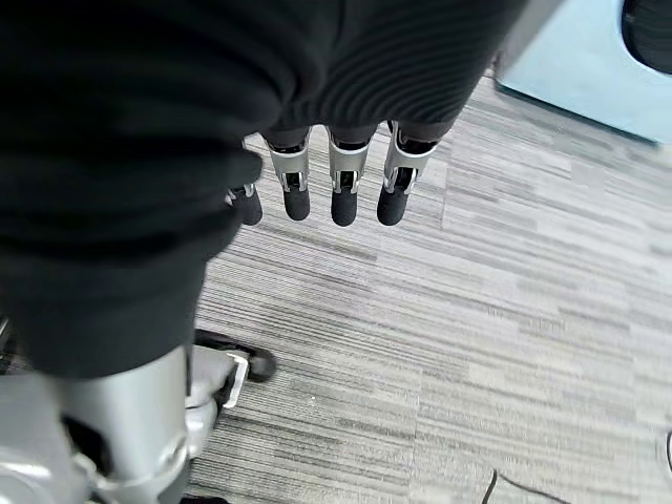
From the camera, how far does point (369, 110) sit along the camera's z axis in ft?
0.270

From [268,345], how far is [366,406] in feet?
0.641

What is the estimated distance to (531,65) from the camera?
2.513 ft

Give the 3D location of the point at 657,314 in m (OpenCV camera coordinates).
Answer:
(0.735, 0.098, 0.716)

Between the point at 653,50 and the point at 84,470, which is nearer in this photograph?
the point at 84,470

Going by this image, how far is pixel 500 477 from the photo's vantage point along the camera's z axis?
557mm

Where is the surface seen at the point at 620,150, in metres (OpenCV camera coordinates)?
(0.782, -0.310, 0.860)

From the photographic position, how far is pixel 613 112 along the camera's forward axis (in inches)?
31.16

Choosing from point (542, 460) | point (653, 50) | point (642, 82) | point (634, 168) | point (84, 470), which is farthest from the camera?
point (634, 168)

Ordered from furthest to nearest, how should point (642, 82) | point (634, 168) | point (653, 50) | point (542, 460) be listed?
point (634, 168) > point (642, 82) > point (653, 50) > point (542, 460)

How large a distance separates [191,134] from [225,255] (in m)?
0.576

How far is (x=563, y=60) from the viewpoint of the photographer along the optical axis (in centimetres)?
73.1

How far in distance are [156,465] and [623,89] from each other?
3.531ft

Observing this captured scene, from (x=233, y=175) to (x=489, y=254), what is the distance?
2.414ft

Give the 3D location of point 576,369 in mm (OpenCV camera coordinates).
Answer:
(496, 193, 643)

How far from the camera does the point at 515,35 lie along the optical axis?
839 millimetres

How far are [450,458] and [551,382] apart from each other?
9.87 inches

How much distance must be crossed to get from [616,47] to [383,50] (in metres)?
0.943

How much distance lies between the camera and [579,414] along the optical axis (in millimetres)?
615

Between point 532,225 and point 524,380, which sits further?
point 532,225

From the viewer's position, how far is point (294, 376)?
1.829 feet

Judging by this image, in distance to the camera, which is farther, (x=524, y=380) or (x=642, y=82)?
(x=642, y=82)

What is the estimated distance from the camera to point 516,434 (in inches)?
22.99
